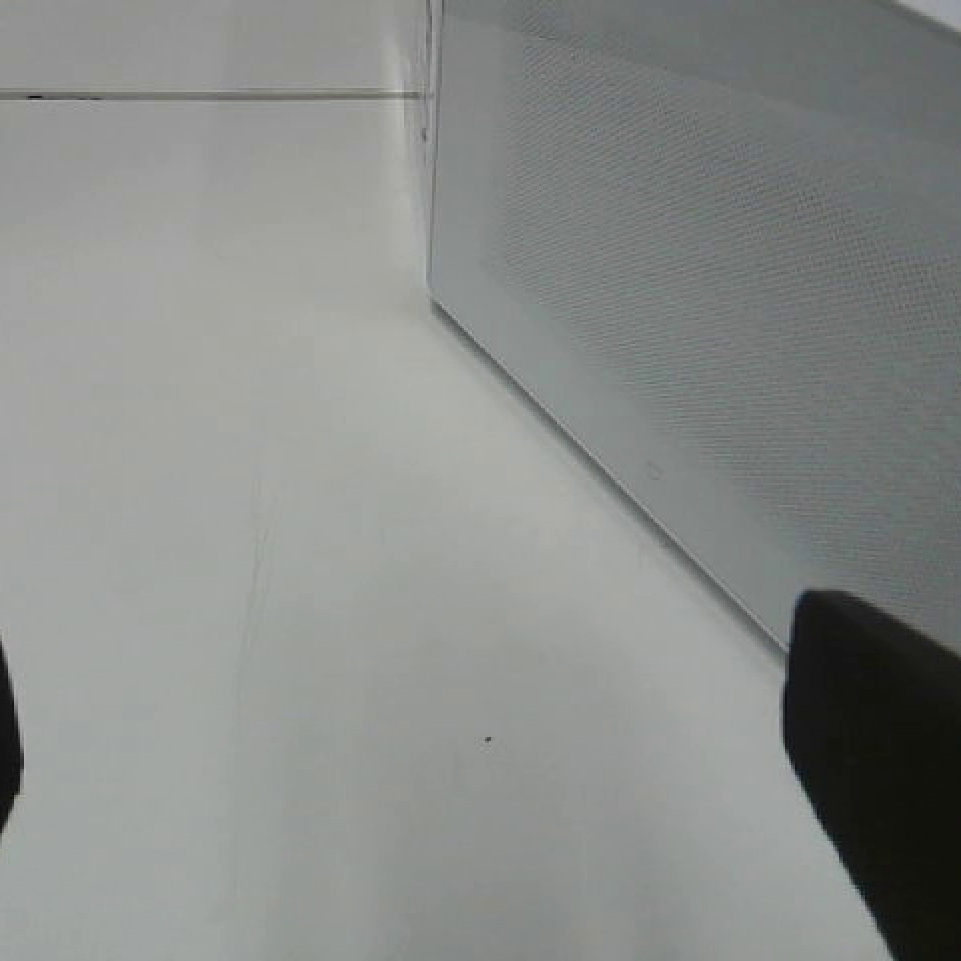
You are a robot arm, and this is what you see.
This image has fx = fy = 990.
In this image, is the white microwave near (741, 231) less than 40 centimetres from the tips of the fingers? yes
